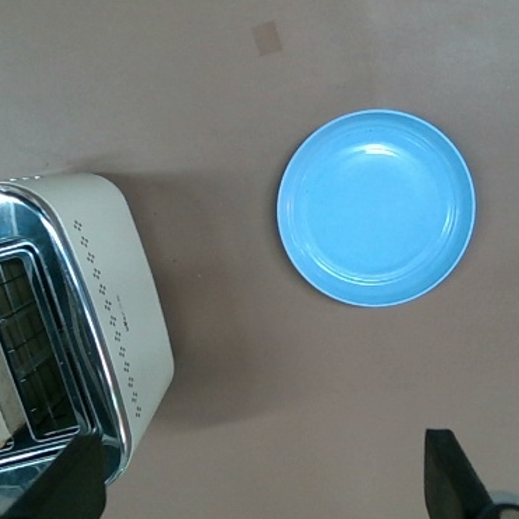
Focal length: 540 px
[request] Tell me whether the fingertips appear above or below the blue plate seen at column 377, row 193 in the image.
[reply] The fingertips appear below the blue plate seen at column 377, row 193 in the image.
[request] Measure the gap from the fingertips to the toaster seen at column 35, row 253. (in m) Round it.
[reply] About 0.29 meters from the toaster.
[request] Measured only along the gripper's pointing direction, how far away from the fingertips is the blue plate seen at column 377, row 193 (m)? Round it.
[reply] Approximately 0.40 meters.
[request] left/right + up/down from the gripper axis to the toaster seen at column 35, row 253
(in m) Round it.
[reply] It's 0.18 meters left and 0.03 meters up.
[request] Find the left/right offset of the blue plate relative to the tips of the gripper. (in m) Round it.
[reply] I'd say 0.09 meters right.
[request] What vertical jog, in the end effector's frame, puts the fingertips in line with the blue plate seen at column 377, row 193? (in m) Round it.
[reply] Move the gripper 0.07 meters up.
